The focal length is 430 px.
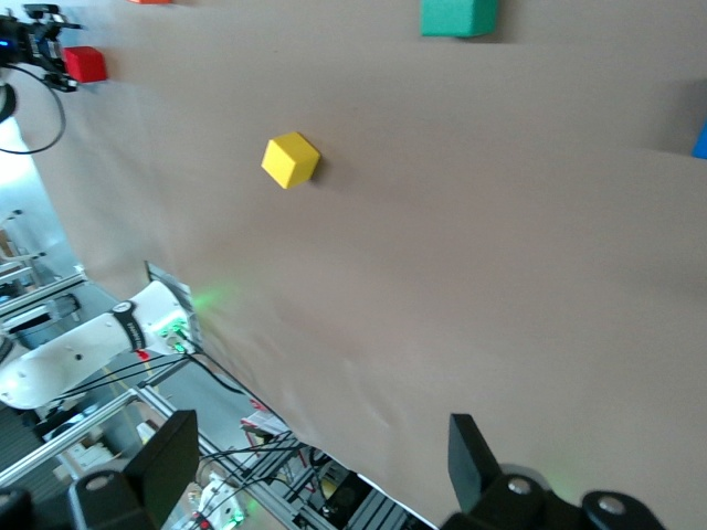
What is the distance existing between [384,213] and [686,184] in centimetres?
31.4

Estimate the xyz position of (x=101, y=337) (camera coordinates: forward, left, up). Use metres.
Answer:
(0.938, 0.565, -0.156)

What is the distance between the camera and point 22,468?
1574 millimetres

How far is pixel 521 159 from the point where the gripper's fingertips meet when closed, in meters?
0.351

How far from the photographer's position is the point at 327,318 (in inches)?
29.11

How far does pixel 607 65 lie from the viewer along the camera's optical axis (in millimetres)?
345

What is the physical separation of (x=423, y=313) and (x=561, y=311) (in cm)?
18.4

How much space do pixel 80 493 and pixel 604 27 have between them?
0.429 metres

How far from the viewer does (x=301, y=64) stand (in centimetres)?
53.6

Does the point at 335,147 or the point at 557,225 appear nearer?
the point at 557,225

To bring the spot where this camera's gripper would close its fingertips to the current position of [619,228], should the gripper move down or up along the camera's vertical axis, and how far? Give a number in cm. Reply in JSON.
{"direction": "up", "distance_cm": 9.6}

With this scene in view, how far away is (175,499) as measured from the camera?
13.1cm

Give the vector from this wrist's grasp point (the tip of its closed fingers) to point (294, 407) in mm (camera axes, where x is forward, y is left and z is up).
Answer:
(806, 130, -261)

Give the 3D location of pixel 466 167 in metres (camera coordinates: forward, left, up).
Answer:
(0.460, -0.119, 0.107)

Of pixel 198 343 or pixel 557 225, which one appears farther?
pixel 198 343

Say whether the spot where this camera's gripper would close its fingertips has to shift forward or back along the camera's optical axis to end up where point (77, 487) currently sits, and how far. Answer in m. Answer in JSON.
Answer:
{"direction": "back", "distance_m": 0.060}

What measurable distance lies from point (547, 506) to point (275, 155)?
0.531 meters

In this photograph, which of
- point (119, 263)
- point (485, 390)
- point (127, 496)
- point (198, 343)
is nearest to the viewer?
point (127, 496)

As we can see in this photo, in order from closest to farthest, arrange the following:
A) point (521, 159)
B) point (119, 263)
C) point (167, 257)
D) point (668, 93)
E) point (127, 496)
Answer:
1. point (127, 496)
2. point (668, 93)
3. point (521, 159)
4. point (167, 257)
5. point (119, 263)

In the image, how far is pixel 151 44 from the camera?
2.323 feet

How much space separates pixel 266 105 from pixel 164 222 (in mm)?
495

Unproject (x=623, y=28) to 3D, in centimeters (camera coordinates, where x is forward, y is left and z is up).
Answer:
(32.9, -20.7, 18.6)

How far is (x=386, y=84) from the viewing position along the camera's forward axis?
475 millimetres

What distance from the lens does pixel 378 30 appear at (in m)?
0.453

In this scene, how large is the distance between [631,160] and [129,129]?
89.9 cm

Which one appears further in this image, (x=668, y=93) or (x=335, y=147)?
(x=335, y=147)

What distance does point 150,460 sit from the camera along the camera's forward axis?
11.6 cm
